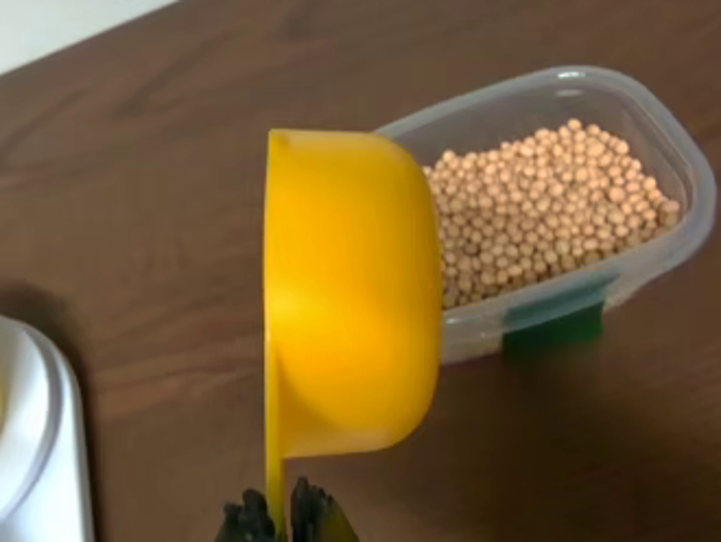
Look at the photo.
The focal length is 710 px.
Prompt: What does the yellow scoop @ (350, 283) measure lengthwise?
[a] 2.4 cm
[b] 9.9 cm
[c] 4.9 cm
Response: [c]

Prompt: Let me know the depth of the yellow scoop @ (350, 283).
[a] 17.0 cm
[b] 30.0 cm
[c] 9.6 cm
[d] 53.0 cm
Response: [c]

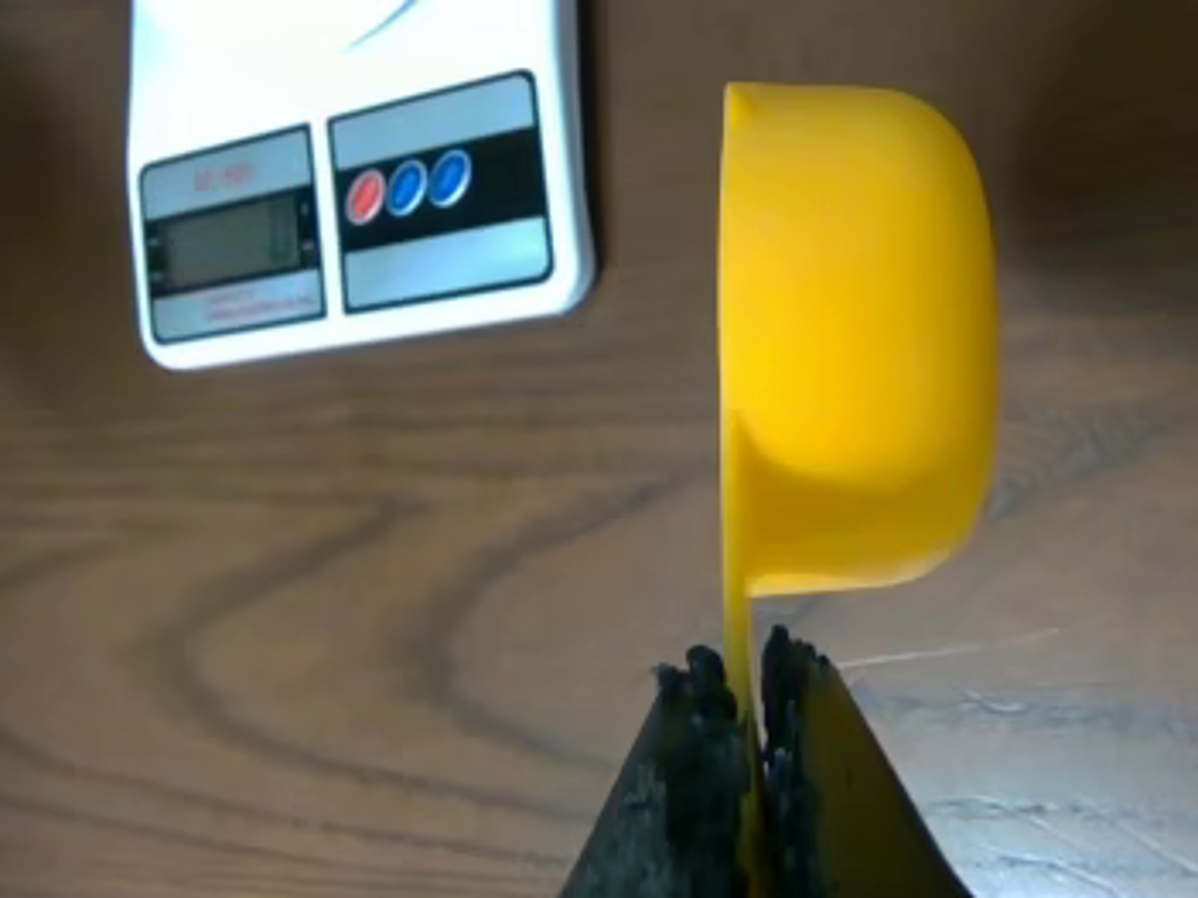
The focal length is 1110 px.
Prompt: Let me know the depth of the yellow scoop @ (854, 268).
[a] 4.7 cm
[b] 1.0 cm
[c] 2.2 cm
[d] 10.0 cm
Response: [d]

